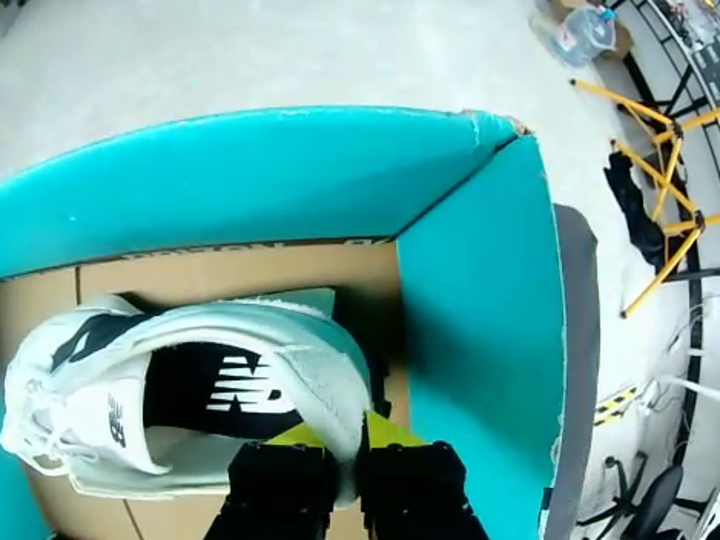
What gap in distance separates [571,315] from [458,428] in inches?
7.86

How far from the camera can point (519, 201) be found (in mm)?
95

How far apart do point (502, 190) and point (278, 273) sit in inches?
6.08

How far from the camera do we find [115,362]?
0.100 metres

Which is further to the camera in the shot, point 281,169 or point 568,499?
point 568,499

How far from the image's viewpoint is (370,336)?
0.220 metres

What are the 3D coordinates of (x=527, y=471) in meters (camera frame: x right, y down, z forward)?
(0.061, 0.071, 0.089)

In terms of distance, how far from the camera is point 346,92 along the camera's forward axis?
1091 millimetres

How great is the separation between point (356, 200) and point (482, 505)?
0.506 ft

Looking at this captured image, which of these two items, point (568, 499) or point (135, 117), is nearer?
point (568, 499)

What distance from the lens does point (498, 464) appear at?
0.108 meters

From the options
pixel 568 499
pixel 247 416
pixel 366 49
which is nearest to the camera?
pixel 247 416

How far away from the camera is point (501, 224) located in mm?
107

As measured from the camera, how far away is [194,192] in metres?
0.105

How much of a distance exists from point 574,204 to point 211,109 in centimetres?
155.7

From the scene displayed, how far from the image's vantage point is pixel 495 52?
49.80 inches

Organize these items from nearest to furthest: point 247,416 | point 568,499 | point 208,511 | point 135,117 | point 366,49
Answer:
point 247,416 < point 208,511 < point 568,499 < point 135,117 < point 366,49

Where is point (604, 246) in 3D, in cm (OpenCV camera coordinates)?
(118.4, -14.4, 125.2)

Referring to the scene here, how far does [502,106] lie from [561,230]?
1253 millimetres

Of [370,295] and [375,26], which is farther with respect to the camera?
[375,26]

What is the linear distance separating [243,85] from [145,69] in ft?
1.636

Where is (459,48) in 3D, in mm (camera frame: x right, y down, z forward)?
(473, -1059, 1226)

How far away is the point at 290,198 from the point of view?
0.420 feet
